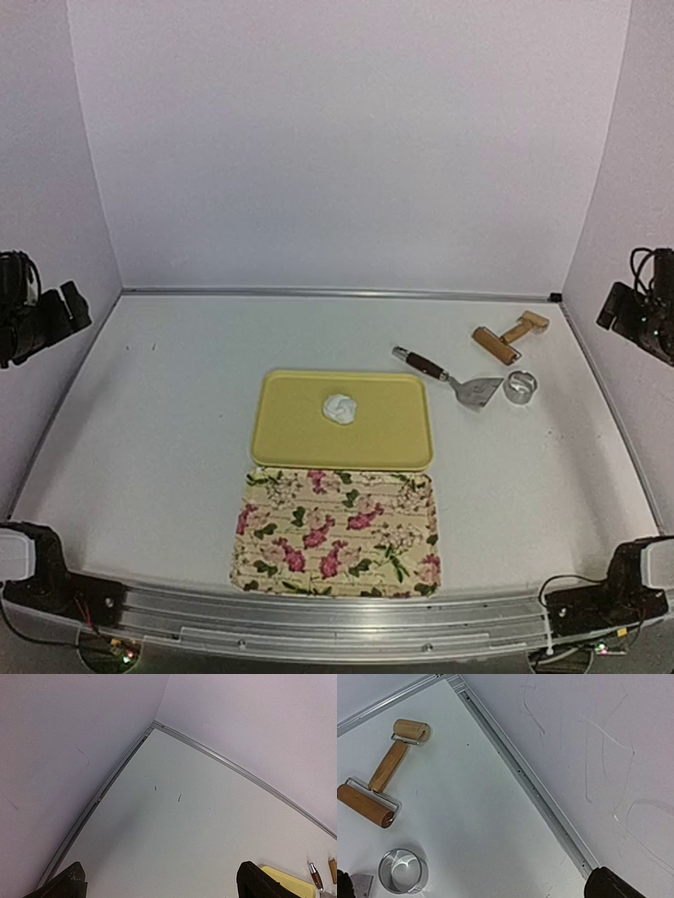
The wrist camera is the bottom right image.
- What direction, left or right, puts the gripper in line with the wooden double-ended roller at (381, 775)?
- The wooden double-ended roller at (381, 775)? left.
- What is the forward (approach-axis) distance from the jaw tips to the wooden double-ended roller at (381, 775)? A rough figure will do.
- 12 in from the fingertips.
